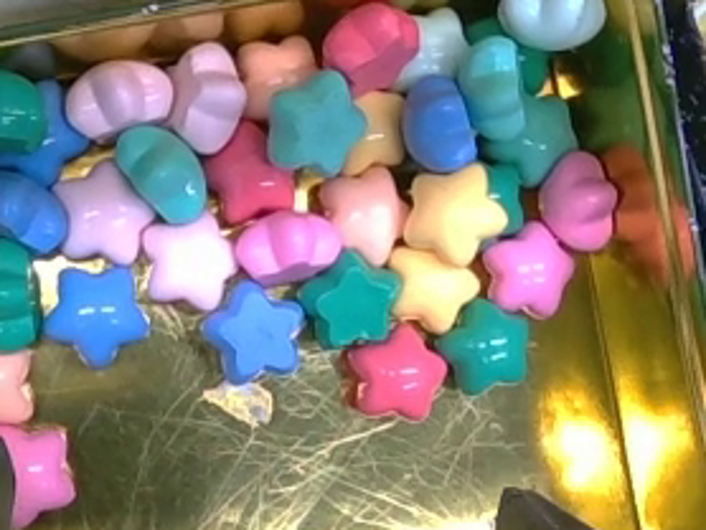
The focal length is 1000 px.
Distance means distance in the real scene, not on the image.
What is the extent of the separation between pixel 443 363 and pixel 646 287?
5.1 cm

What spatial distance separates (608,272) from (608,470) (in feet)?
0.175

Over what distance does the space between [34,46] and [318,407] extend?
10.6 centimetres

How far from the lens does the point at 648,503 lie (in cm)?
26.0

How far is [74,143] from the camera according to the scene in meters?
0.222

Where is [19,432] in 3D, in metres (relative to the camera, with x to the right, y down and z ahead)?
(-0.075, 0.037, 0.216)

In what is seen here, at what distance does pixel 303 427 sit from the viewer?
0.244 meters

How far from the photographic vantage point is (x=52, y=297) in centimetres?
22.5

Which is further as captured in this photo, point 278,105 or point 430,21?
point 430,21

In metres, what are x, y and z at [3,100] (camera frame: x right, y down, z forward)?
(-0.070, -0.033, 0.199)

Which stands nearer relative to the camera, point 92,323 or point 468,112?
point 92,323

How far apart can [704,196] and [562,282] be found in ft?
0.128

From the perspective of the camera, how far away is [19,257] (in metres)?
0.211

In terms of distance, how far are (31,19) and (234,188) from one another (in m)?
0.063

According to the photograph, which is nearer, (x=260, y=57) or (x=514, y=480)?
(x=260, y=57)

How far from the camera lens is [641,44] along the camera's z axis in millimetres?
230

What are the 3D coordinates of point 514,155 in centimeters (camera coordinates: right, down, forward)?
(3.9, -2.6, 25.3)

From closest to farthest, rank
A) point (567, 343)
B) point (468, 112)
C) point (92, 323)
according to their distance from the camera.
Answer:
point (92, 323)
point (468, 112)
point (567, 343)

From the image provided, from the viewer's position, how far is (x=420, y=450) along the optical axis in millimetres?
253

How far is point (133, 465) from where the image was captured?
0.232 meters

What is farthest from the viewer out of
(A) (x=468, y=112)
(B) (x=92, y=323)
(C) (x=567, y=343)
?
(C) (x=567, y=343)

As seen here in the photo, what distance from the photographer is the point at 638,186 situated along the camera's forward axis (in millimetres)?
241

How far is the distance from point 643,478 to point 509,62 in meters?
0.112
